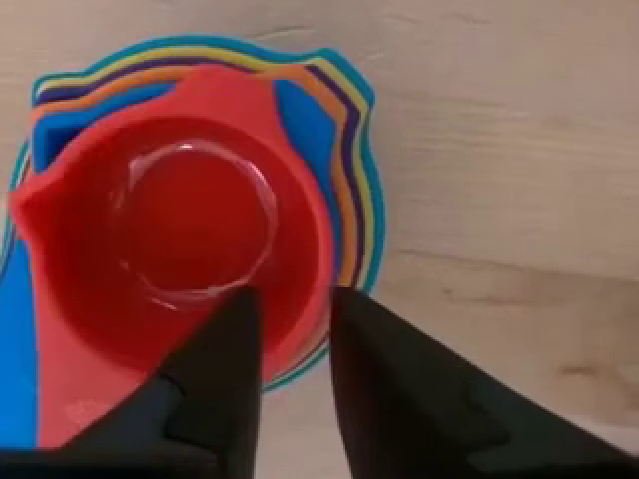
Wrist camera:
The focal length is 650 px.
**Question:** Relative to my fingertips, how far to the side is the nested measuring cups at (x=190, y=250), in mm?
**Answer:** It's 21 mm to the left.

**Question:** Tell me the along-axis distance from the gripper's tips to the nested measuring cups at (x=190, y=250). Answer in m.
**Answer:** 0.029 m.

